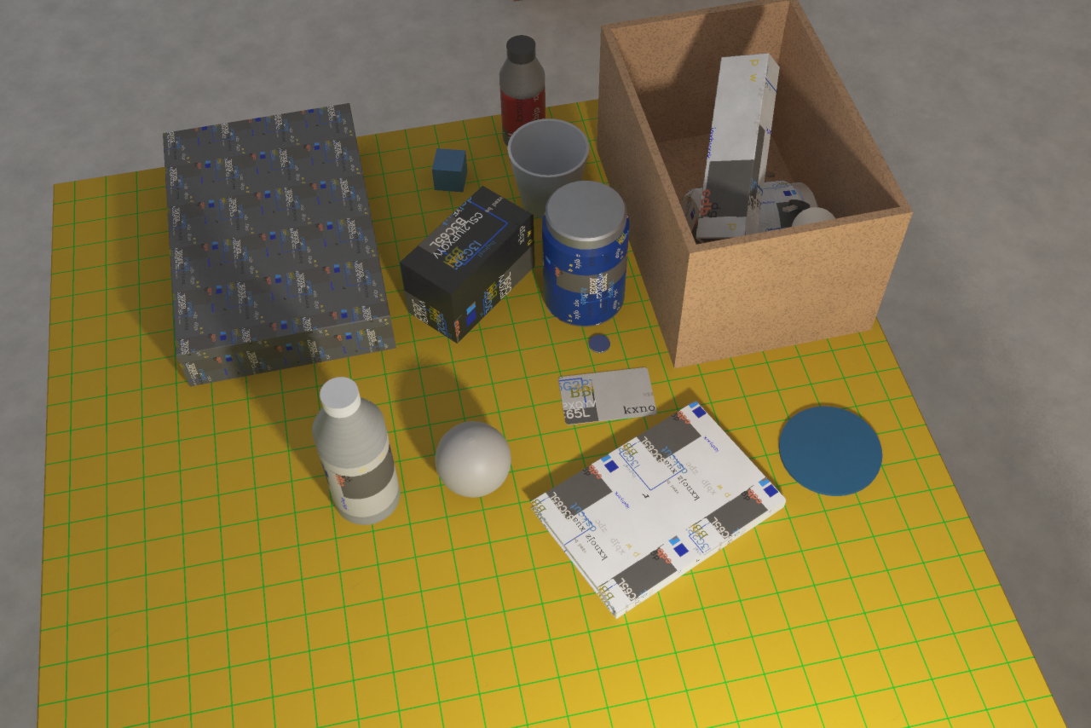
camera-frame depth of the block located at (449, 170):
1260 millimeters
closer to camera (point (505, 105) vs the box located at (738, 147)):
The box located at (738, 147)
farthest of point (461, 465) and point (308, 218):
Point (308, 218)
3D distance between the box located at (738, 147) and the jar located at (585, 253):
168 millimeters
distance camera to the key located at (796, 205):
1120 millimeters
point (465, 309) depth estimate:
1146 millimeters
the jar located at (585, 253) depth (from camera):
1086 millimeters
